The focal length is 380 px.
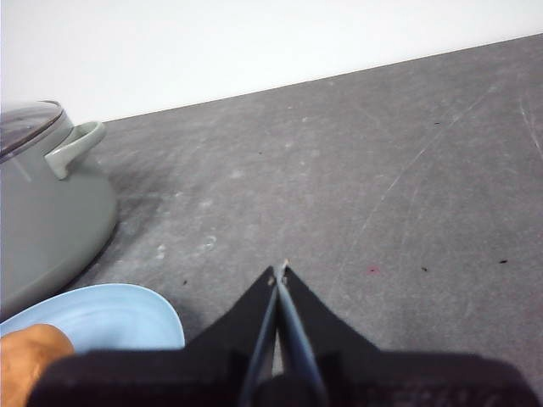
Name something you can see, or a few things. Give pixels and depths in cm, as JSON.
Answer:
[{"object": "plate", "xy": [110, 314], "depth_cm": 30.7}]

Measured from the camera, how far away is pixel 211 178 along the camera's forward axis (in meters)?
0.486

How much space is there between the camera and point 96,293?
31.2 centimetres

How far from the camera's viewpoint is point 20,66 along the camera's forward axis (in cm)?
78.3

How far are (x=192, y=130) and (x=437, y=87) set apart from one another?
1.291 ft

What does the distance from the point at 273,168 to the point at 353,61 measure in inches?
13.86

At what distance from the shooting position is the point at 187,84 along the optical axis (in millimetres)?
767

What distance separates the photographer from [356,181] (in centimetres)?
39.7

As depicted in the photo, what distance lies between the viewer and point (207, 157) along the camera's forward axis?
21.40 inches

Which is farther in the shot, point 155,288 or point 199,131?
point 199,131

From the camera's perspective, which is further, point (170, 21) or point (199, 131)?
point (170, 21)

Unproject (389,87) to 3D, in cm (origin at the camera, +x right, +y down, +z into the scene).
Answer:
(17.4, -17.9, 59.9)

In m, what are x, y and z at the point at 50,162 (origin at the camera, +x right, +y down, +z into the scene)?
(-0.192, -0.034, 0.324)

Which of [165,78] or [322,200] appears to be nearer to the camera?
[322,200]

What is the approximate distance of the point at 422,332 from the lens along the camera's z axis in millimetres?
237

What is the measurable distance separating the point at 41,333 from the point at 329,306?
0.617ft

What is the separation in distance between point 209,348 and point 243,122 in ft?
1.884

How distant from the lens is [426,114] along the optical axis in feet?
1.612
